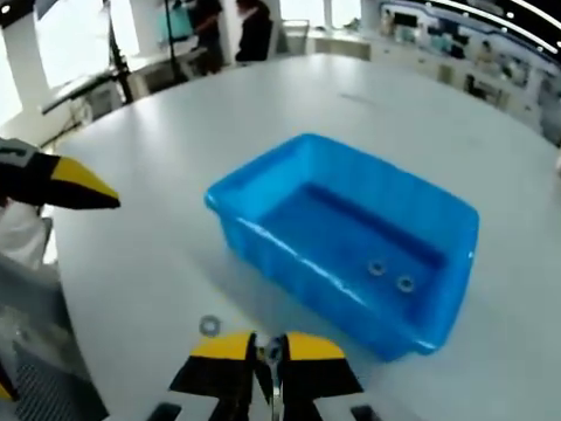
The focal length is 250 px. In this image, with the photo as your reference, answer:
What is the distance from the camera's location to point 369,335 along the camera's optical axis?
119mm

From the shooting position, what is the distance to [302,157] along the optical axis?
22.7cm

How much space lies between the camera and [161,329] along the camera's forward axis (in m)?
0.144

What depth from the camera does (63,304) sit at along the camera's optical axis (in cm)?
14.8

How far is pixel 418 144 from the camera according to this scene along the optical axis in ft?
1.070

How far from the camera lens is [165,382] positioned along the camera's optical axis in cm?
11.6

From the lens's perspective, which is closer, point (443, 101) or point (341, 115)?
point (341, 115)

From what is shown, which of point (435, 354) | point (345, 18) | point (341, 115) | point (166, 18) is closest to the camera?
point (435, 354)

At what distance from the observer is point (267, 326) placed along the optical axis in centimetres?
14.9

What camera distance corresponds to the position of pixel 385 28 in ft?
11.604

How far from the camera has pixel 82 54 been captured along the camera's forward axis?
2061 millimetres

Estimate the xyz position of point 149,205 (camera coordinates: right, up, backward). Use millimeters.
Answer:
(-140, 6, -239)

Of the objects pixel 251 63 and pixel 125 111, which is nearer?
pixel 125 111

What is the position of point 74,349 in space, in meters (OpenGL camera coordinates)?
(-0.166, -0.114, -0.125)

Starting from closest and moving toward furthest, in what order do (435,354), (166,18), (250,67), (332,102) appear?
(435,354), (332,102), (250,67), (166,18)

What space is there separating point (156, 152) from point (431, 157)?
0.399 meters

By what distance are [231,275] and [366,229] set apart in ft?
0.383

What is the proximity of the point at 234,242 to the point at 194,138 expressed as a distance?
232 mm

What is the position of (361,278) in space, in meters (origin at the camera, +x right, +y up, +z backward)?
(0.060, -0.050, -0.169)

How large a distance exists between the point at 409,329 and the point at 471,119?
60.3cm

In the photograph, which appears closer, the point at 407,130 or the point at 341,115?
the point at 407,130

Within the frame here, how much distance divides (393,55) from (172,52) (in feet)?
6.761

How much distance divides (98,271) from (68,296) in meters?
0.042
